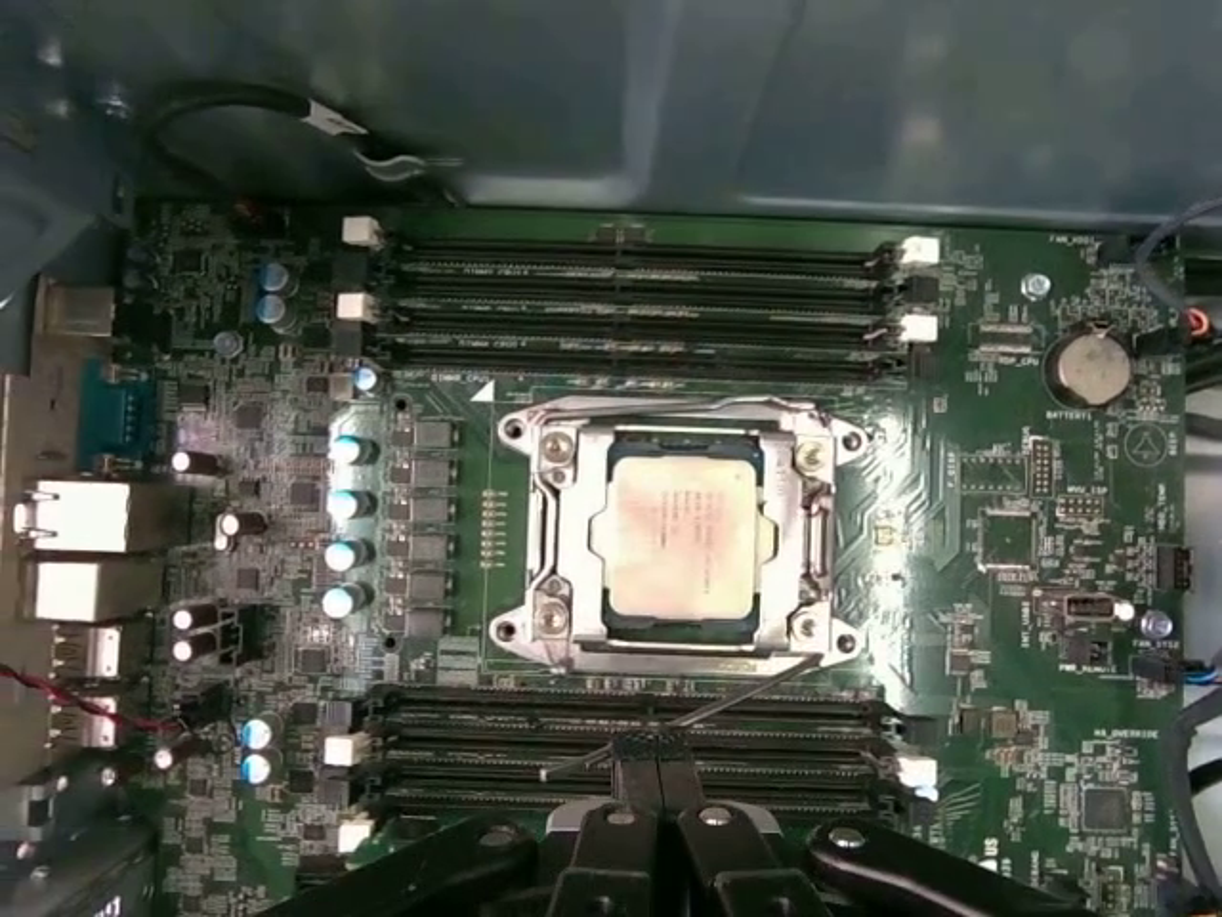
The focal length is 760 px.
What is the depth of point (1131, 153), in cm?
17.2
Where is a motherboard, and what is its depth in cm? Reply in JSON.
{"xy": [541, 478], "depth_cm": 20.7}
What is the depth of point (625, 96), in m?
0.159
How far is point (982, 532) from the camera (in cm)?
21.1
